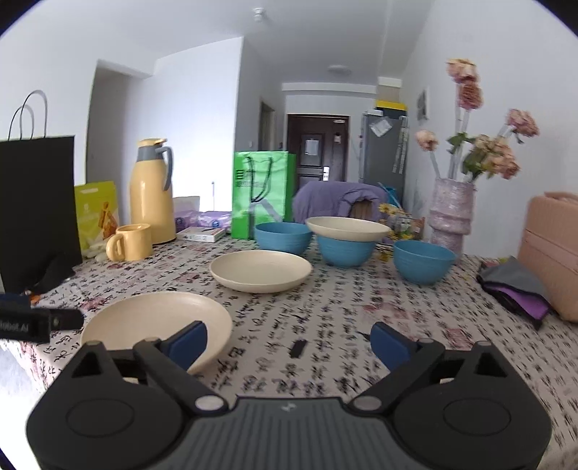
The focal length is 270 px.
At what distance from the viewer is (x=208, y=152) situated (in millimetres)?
2894

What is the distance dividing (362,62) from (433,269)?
3.72 meters

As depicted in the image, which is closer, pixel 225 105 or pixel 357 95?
pixel 225 105

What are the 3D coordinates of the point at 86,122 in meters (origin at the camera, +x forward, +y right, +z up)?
(1.990, -2.222, 1.512)

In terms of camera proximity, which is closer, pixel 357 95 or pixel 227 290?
pixel 227 290

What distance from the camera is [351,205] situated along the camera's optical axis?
136.5 centimetres

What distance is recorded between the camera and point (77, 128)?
1905 mm

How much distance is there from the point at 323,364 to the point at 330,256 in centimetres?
33.5

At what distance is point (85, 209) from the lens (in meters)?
0.57

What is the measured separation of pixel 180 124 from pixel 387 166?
261.0cm

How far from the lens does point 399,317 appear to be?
0.39 metres

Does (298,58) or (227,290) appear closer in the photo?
(227,290)

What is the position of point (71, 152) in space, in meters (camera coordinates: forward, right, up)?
(0.443, -0.526, 0.261)

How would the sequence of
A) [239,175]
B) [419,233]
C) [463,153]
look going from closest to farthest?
[239,175], [463,153], [419,233]

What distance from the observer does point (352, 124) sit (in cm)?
443.2

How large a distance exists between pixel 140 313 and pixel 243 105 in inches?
127.19

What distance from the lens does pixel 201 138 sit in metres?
2.85

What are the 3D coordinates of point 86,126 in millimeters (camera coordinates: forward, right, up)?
(2027, -2225, 1467)

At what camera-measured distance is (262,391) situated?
0.800 feet

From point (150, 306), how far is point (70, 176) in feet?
1.40

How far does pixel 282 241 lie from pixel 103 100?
14.805ft

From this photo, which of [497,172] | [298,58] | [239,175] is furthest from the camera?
[298,58]

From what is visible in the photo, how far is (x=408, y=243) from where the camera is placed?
0.59 m
